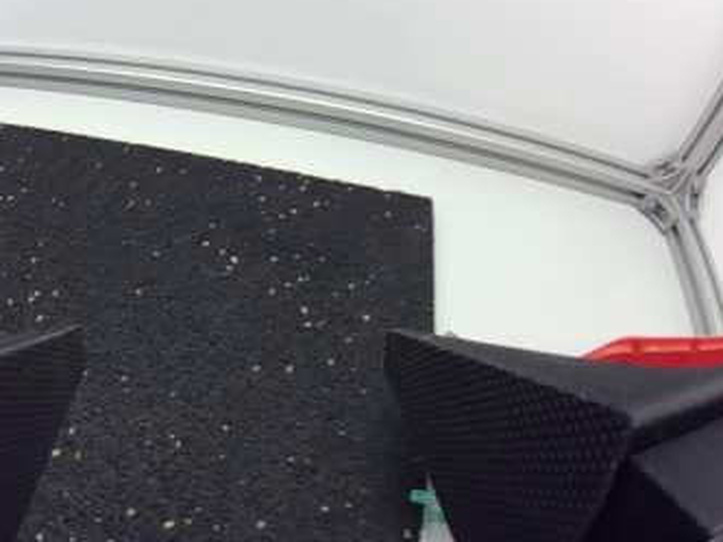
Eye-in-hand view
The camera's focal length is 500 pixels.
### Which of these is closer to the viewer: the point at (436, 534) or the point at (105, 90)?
The point at (436, 534)

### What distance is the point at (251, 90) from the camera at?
About 0.494 m

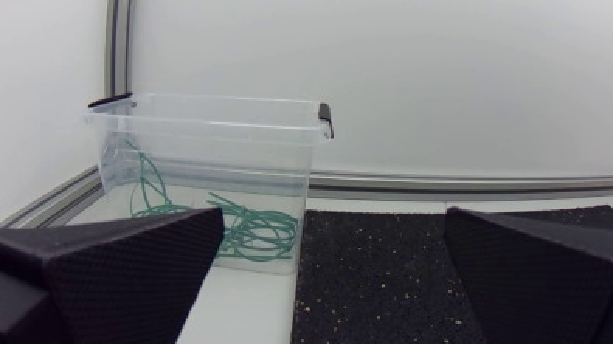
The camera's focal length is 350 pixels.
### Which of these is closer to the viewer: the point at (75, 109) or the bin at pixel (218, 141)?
The bin at pixel (218, 141)

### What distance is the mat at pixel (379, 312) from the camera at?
About 0.317 m

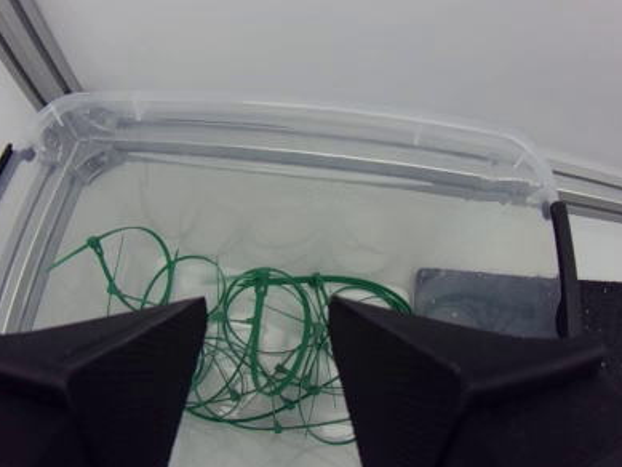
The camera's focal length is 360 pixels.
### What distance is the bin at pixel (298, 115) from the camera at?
About 0.319 m

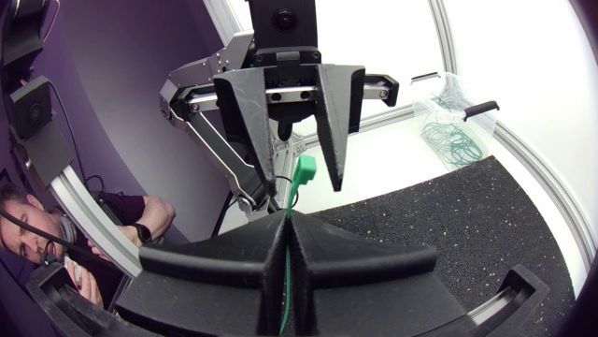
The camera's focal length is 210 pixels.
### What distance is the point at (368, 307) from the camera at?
About 0.033 m

